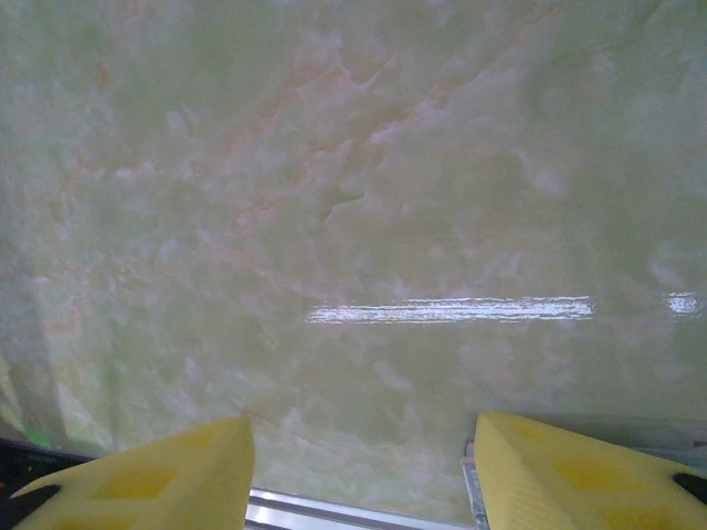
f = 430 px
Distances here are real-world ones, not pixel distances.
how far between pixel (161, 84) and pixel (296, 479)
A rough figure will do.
28 cm
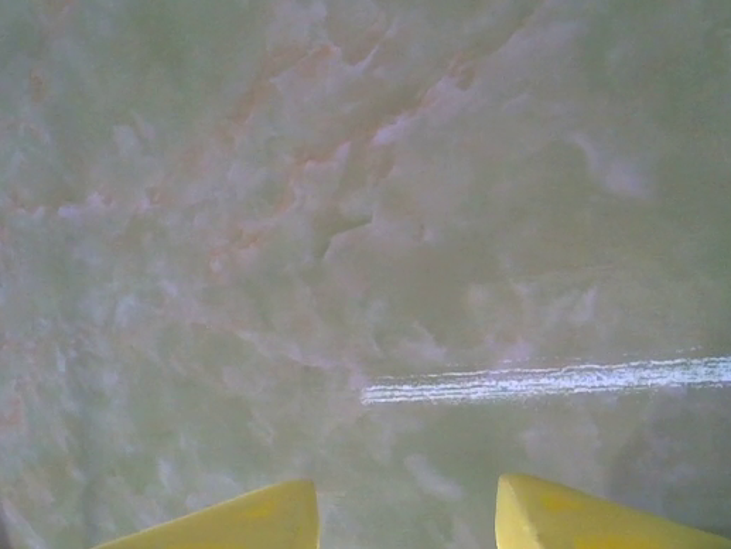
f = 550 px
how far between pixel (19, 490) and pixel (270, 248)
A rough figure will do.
30 cm
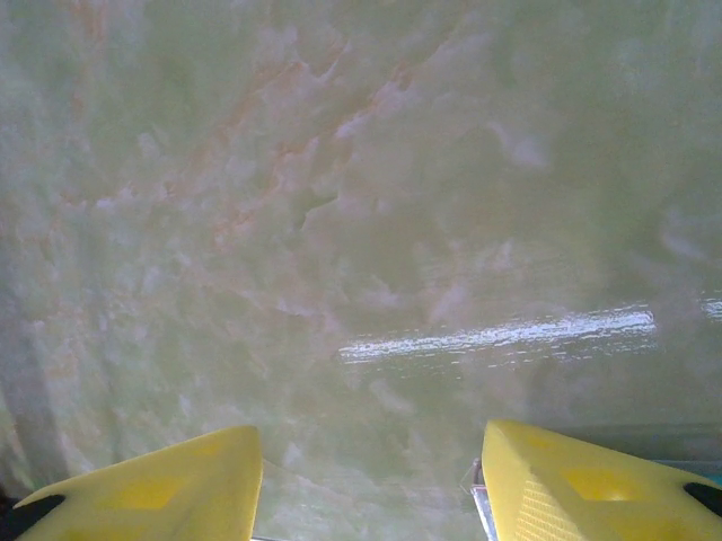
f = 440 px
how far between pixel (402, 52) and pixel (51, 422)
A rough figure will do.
44 cm
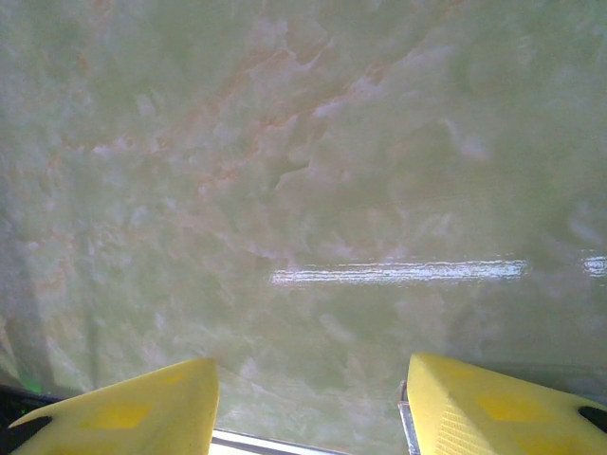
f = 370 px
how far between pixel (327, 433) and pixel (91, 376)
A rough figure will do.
27 cm
